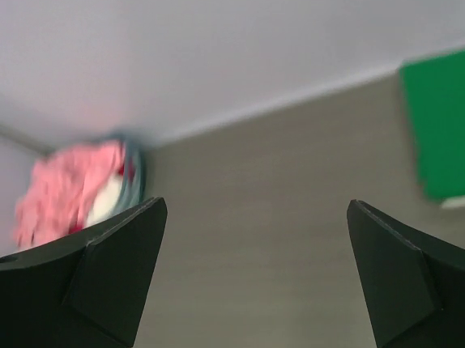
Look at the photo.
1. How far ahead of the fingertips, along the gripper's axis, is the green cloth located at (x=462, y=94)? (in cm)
26.9
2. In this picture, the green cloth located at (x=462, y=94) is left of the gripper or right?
right
